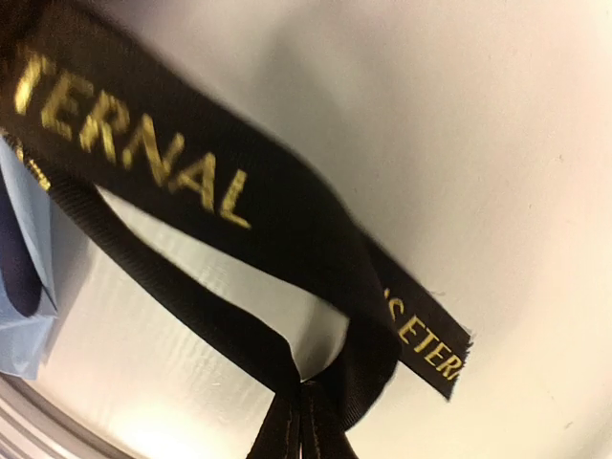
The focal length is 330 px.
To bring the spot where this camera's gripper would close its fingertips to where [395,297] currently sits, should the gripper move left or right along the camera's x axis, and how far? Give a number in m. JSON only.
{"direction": "right", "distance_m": 0.029}

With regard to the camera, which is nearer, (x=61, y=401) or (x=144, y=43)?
(x=144, y=43)

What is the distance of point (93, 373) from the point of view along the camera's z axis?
11.1 centimetres

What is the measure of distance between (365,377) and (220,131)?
9.6 centimetres

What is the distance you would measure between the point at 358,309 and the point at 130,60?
109 millimetres

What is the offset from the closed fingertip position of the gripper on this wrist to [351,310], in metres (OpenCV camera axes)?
(0.015, -0.025, 0.010)

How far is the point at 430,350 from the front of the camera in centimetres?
10.9

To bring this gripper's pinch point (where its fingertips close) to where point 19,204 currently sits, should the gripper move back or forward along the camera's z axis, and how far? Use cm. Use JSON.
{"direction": "back", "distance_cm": 1.8}

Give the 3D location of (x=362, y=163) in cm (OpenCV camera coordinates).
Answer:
(1.9, -2.0, 9.7)

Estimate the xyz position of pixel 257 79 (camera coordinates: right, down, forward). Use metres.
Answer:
(-0.012, -0.045, 0.092)

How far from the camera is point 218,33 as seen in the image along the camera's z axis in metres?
0.09

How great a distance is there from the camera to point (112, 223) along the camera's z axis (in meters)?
0.10

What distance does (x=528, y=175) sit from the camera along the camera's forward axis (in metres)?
0.10

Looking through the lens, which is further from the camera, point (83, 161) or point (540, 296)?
point (540, 296)

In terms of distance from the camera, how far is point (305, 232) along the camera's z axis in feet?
0.33

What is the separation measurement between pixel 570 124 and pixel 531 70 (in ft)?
0.09

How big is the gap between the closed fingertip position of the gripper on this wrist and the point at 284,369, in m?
0.02

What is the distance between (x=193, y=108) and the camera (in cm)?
9.2

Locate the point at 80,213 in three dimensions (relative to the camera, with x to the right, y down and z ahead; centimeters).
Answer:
(-7.0, -0.5, 9.0)

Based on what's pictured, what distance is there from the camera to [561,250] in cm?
10.5

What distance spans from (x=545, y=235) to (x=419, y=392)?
0.08m

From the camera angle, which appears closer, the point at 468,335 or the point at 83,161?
the point at 83,161

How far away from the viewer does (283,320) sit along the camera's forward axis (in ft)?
0.35

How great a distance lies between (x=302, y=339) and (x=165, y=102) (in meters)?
0.09

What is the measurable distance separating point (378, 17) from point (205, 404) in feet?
0.50
